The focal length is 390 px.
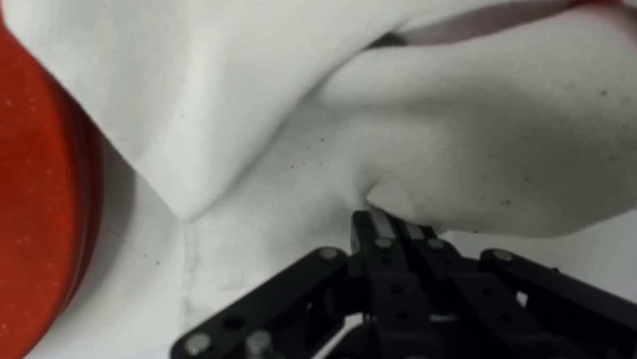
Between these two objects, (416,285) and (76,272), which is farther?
(76,272)

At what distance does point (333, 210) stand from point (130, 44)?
0.094 m

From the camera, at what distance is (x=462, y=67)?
12.4 cm

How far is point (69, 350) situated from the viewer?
0.659 ft

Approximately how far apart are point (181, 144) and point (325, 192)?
58 millimetres

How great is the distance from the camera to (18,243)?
5.66 inches

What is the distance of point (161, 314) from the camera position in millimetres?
195

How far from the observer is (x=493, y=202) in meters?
0.138

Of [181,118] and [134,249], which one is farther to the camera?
[134,249]

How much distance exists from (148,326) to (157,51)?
142 millimetres

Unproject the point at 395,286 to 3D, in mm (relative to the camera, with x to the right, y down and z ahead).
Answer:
(20, 28, 100)

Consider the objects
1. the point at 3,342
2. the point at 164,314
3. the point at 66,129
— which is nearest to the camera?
the point at 66,129

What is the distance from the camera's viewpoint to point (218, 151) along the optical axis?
0.466 ft

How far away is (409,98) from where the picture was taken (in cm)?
13.1

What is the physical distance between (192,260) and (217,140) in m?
0.067

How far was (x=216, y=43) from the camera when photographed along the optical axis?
0.131 meters

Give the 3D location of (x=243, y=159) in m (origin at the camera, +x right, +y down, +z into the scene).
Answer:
(-0.028, -0.008, 0.145)

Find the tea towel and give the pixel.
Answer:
(483, 124)
